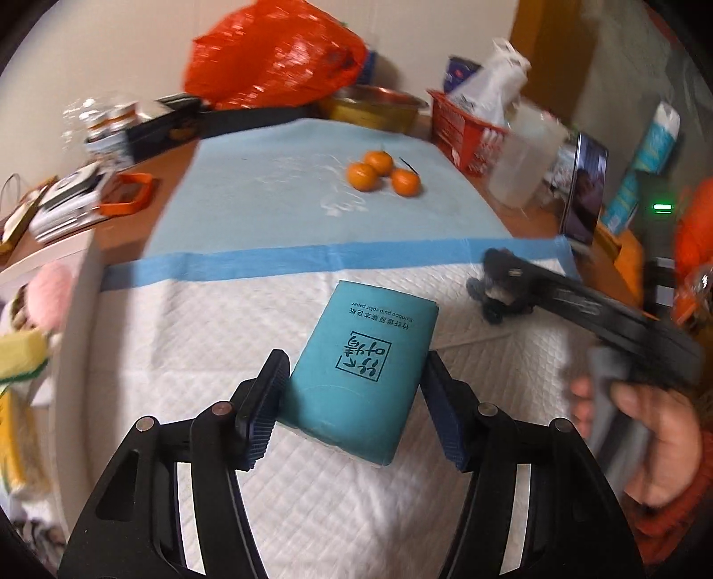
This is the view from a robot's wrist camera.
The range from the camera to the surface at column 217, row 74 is 0.275 meters.
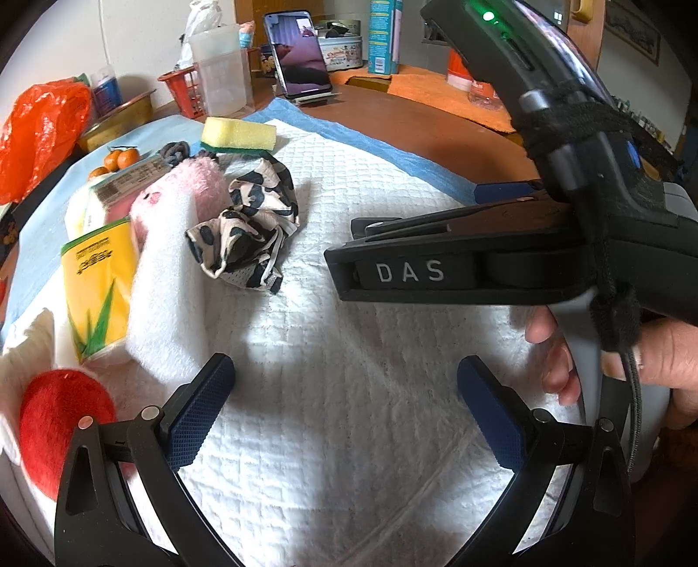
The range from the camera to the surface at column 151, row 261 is 0.094 meters.
